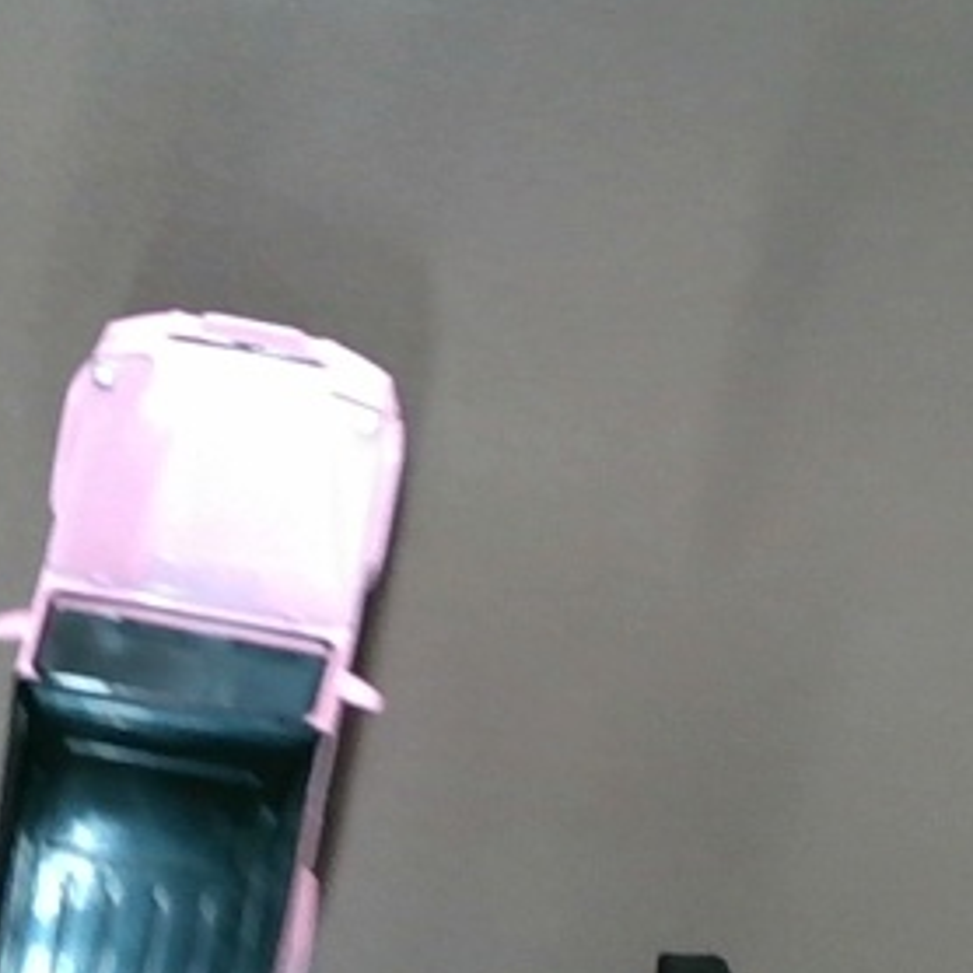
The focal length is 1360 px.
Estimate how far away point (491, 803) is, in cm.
23.5
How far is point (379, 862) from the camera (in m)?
0.24
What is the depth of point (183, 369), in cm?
20.1
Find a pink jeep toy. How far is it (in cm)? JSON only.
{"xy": [222, 498], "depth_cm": 19.9}
